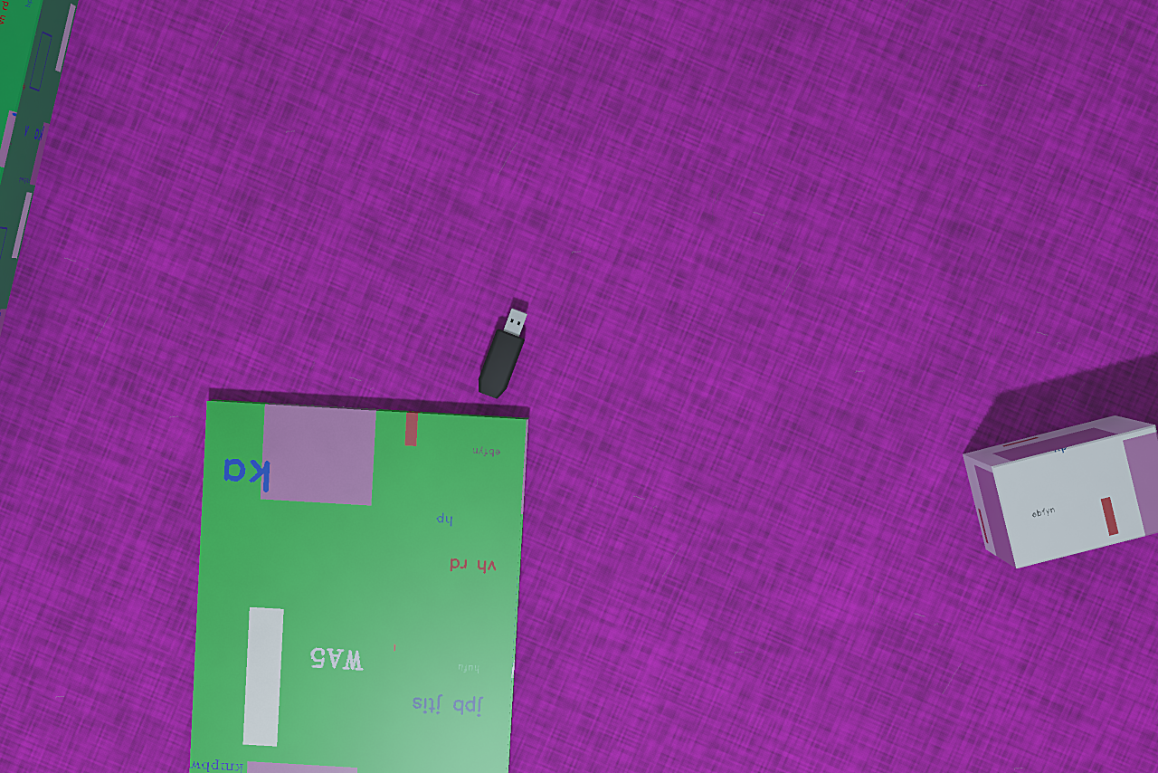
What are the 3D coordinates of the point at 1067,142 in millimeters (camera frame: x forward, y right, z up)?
(836, 239, 119)

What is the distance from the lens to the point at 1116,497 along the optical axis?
78.4cm

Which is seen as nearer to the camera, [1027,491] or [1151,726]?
[1027,491]

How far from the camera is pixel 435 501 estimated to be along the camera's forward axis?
2.735 feet

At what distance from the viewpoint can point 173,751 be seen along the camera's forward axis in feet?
2.795

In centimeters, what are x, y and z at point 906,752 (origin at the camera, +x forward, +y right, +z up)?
(85.2, 16.3, -18.2)

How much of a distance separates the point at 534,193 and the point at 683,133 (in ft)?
0.257

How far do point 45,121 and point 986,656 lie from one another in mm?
530

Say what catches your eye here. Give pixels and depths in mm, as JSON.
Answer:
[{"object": "box", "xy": [1067, 490], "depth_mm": 784}]

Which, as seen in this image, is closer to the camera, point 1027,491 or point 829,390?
point 1027,491

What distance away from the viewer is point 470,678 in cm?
83.9

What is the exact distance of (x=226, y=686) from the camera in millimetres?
839

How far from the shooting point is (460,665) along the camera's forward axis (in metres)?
0.838

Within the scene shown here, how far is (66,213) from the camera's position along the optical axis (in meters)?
0.837

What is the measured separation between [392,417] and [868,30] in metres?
0.299

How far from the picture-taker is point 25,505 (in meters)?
0.845

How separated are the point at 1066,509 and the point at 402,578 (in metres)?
0.316
